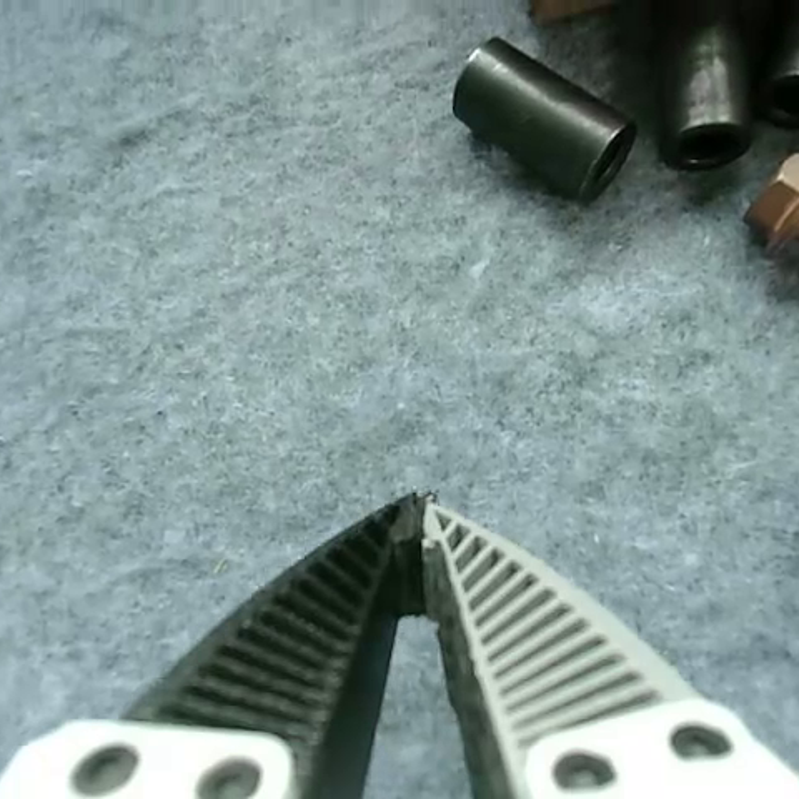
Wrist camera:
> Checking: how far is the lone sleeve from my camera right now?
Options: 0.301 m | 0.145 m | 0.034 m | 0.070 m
0.145 m
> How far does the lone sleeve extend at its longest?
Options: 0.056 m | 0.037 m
0.037 m
